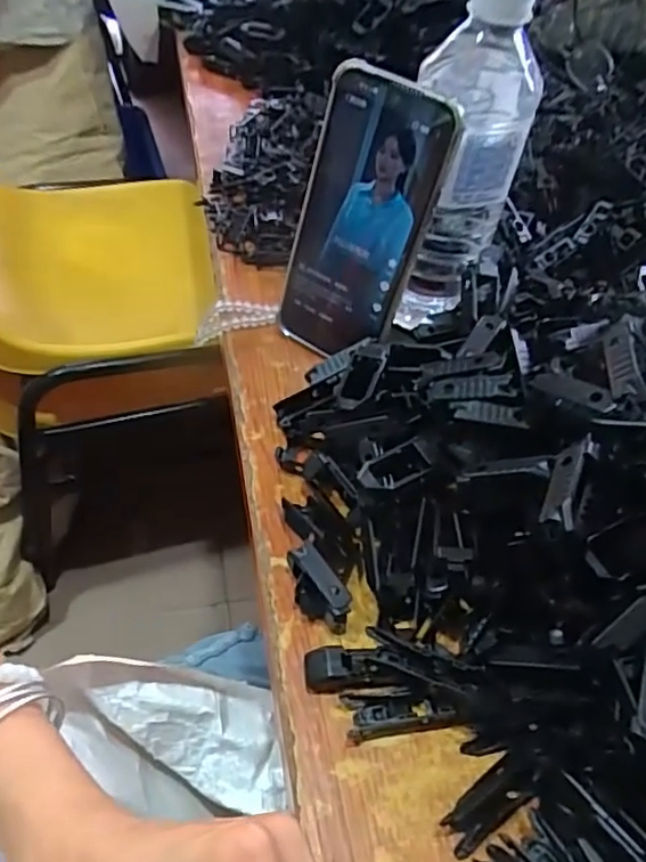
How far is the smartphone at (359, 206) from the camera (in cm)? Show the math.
Edges: (399, 76), (331, 355)
Real size parallel to the image plane: about 17.8 cm
Apparent size = sqrt((399 - 331)^2 + (355 - 76)^2) = 287 px
Focal length: about 660 px
Distance = focal length * real size / apparent size = 660 * 17.8 / 287 = 40.9 cm
